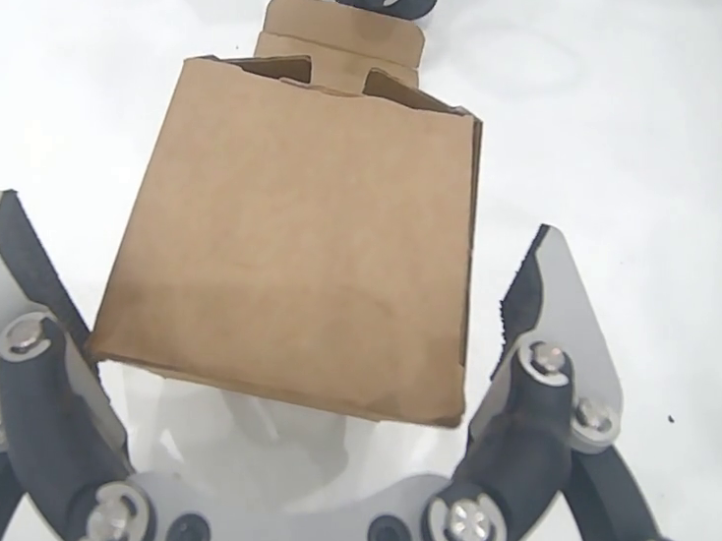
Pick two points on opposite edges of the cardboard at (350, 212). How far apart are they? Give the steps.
Physical size ≈ 7.6 cm
Edge pixels: (148, 167), (471, 239)
Size in pixels = √((471 - 148)² + (239 - 167)²) = 331 px
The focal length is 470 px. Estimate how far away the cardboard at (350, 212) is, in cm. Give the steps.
Distance = focal length × physical size / size in pixels = 470 × 7.6 / 331 = 10.8 cm
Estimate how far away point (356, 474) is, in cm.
16.1
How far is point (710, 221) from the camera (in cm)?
21.2
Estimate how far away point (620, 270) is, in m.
0.199
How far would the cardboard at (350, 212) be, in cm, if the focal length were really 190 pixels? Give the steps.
Distance = focal length × physical size / size in pixels = 190 × 7.6 / 331 = 4.4 cm
